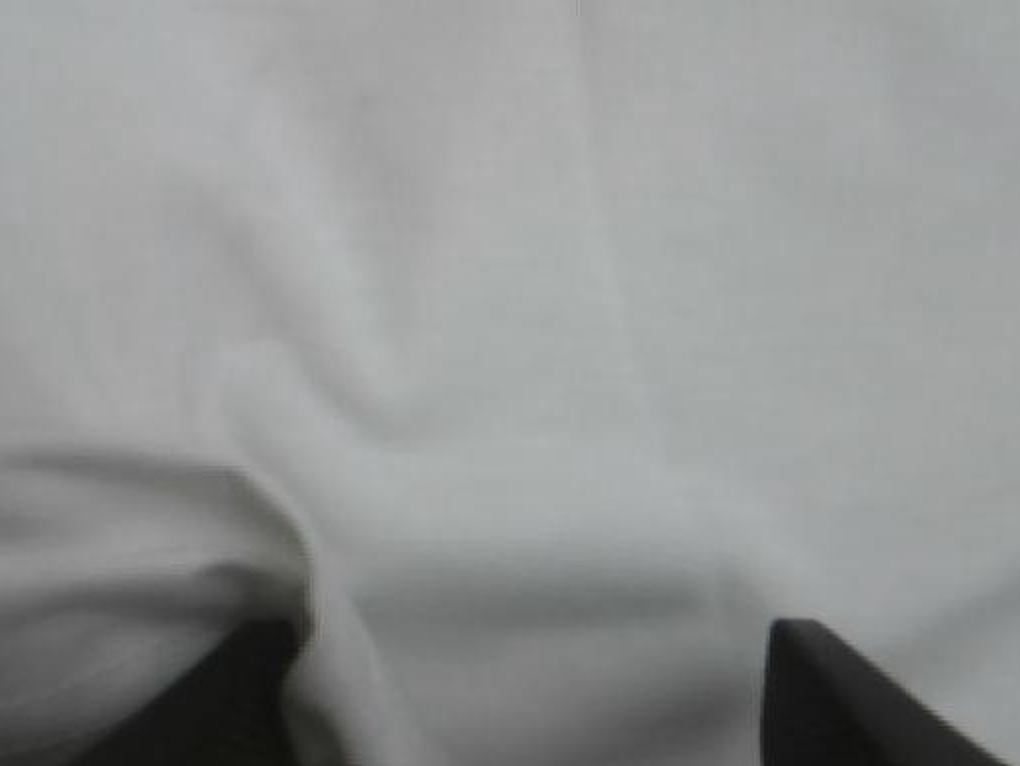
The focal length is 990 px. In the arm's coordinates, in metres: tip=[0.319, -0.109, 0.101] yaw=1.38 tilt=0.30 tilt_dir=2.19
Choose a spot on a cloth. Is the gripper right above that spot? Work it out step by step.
Cloth: pixel (531, 349)
Spot straight below the gripper: (511, 634)
Gap right in the picture ≈ 0.003 m
Gap up in the picture ≈ 0.040 m
Picture right, in the arm's axes = (cos(yaw), sin(yaw)) = (cos(1.38), sin(1.38)) = (0.190, 0.982)
Picture up, in the arm's axes = (-sin(yaw), cos(yaw)) = (-0.982, 0.190)
Move = gap right × picture right + gap up × picture up = 0.003 × (0.190, 0.982) + 0.040 × (-0.982, 0.190) = (-0.039, 0.011) m
Goal = tip + move = (0.319, -0.109) + (-0.039, 0.011) = (0.280, -0.098) m
Distance to move = √((-0.039)² + 0.011²) = 0.041 m
Lined up (within 0.02 m)? 0.041 ≥ 0.02, so no
